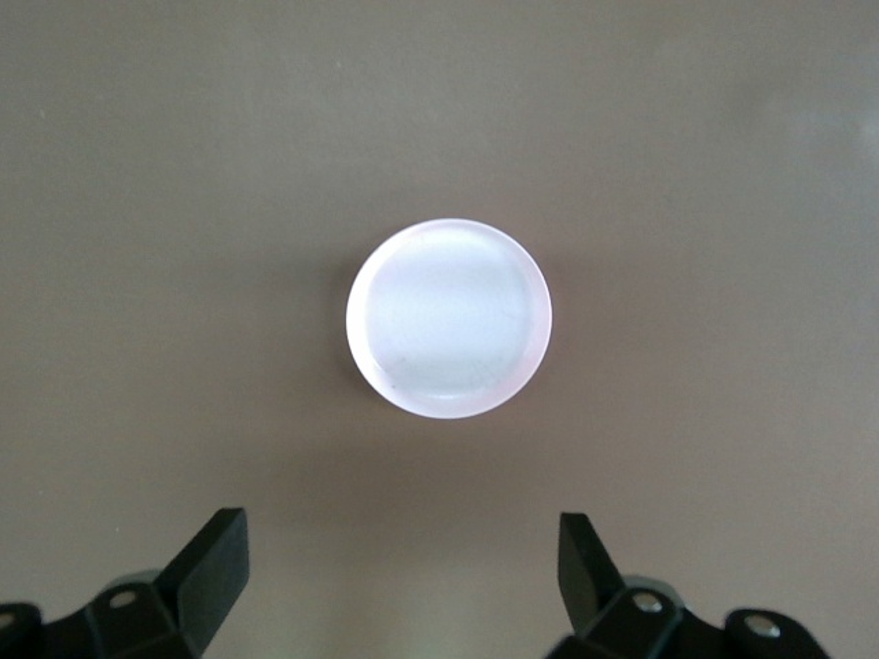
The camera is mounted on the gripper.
Input: Fingertips to the plate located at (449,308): how far? Use cm.
Output: roughly 33.8 centimetres
